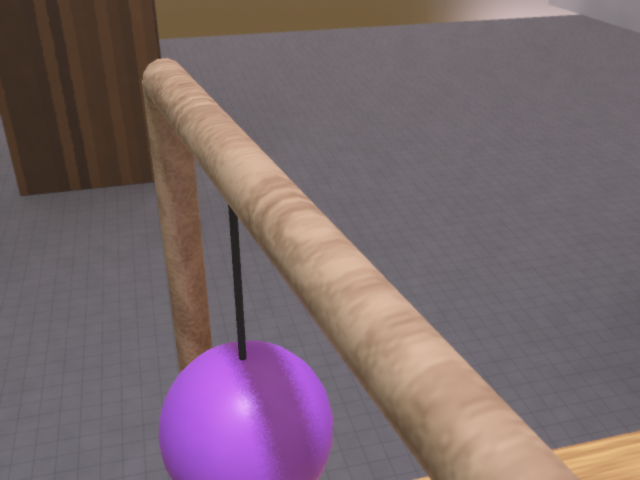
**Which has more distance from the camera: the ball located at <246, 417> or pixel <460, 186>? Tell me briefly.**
That would be pixel <460, 186>.

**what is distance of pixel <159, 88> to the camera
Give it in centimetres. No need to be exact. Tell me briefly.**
About 21 centimeters.

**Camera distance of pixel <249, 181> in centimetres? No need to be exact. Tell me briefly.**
15 centimeters or so.

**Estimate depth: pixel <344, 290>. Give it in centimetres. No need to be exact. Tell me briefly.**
12 centimeters.

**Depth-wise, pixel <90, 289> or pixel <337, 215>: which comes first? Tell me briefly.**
I'd say pixel <90, 289>.

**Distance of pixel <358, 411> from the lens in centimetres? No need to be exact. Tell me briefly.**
Its depth is about 158 centimeters.

